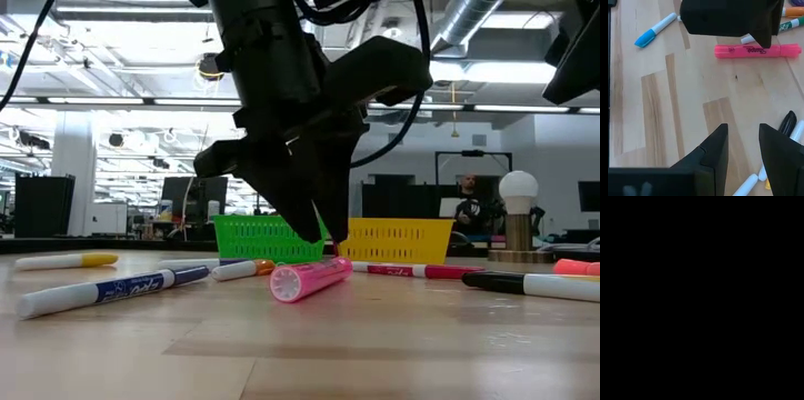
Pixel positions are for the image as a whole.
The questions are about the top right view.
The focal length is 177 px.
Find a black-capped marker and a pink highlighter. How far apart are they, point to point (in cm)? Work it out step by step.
Black-capped marker: pixel (787, 122), depth ≈ 21.2 cm
Pink highlighter: pixel (758, 50), depth ≈ 24.7 cm
Difference across the image ≈ 10.0 cm
Depth difference = 24.7 - 21.2 = 3.5 cm
Distance = sqrt(difference across the image^2 + depth difference^2) = sqrt(10.0^2 + 3.5^2) = 10.6 cm
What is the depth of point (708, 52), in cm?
27.7
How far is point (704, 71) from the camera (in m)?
0.266
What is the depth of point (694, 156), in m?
0.066
